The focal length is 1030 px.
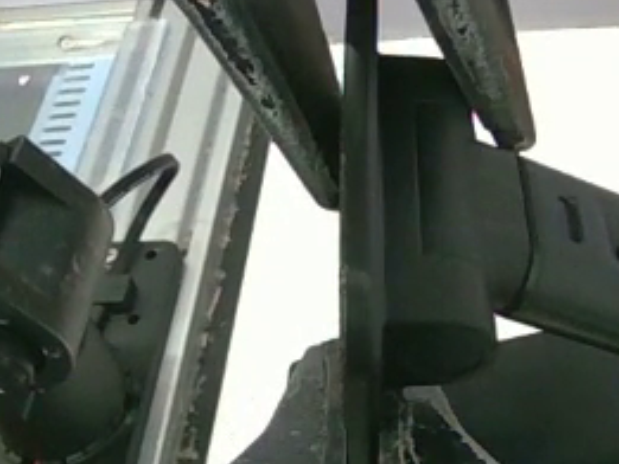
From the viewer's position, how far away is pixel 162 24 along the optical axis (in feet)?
2.192

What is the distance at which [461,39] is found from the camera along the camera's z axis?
0.133 metres

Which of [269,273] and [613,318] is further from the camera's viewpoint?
[269,273]

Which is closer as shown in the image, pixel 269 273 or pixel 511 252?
pixel 511 252

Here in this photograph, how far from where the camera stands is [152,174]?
0.529m

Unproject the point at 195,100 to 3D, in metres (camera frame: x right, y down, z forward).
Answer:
(-0.066, -0.078, 0.617)

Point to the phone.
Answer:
(359,152)

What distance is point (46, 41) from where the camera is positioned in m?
0.681

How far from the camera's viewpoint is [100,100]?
24.90 inches

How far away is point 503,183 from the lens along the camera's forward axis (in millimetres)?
132

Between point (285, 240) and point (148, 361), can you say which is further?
point (285, 240)

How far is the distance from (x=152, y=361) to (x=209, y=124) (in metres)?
0.164

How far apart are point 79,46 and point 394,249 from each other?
589mm

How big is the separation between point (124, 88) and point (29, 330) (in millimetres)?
289

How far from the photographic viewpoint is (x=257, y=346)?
1.626ft

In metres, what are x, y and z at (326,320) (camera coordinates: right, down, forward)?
(0.009, 0.043, 0.497)

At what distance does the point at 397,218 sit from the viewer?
0.394 ft

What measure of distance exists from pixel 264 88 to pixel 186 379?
0.368 m
